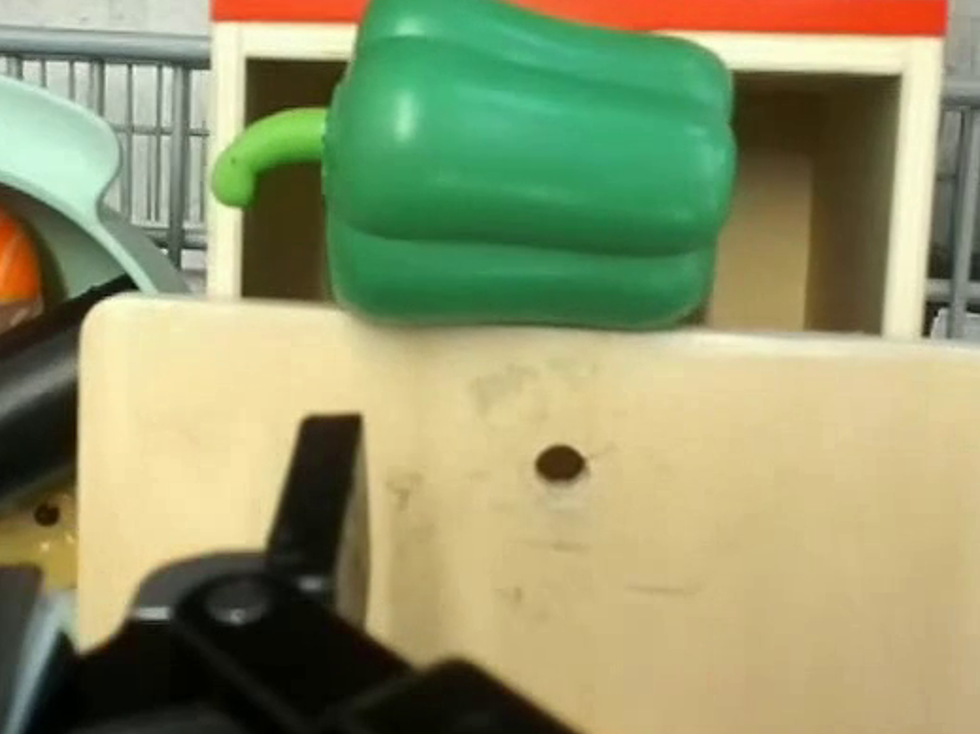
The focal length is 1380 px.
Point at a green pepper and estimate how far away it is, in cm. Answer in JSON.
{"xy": [523, 144], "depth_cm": 18.2}
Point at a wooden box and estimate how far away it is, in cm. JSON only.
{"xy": [833, 55], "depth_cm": 20.7}
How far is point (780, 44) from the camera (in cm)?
20.7
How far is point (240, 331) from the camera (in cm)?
21.0
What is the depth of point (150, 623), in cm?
11.4
